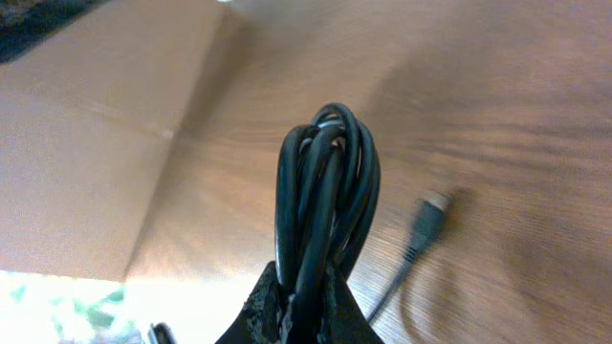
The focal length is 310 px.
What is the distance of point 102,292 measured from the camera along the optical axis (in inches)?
83.85

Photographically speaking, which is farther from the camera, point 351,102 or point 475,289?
point 351,102

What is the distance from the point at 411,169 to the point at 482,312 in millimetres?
107

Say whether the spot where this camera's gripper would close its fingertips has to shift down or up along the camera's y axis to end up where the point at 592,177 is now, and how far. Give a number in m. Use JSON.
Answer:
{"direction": "up", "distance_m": 0.031}

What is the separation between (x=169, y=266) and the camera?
0.565 metres

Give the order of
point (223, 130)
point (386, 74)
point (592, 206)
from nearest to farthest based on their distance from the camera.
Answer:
1. point (592, 206)
2. point (386, 74)
3. point (223, 130)

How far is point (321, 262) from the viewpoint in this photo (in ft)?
0.272

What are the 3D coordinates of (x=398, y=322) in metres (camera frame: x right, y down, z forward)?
(0.065, 0.104, 0.212)

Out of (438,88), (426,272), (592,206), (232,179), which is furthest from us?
(232,179)

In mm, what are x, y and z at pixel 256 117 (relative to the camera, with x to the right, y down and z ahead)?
(-73, -83, 484)

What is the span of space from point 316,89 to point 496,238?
0.263 meters

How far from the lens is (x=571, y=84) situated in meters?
0.178

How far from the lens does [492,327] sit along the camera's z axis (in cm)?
17.0

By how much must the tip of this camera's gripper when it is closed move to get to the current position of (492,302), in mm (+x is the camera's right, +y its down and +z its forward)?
(107, 40, 79)

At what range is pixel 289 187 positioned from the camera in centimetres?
9.0

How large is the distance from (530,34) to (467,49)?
41 mm

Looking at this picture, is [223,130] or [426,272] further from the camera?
[223,130]

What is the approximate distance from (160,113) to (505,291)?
828 millimetres

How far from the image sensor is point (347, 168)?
108mm

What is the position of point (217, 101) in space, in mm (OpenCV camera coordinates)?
(-181, -146, 655)

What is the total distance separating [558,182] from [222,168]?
0.448 m

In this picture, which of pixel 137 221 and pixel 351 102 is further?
pixel 137 221

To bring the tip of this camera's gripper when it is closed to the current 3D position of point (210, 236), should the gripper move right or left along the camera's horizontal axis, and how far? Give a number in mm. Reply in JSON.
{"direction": "left", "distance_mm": 142}

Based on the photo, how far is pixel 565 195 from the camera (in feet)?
0.538

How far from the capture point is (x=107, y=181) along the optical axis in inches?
29.41

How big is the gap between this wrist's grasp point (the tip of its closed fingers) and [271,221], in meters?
0.275

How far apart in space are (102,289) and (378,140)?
8.220 ft
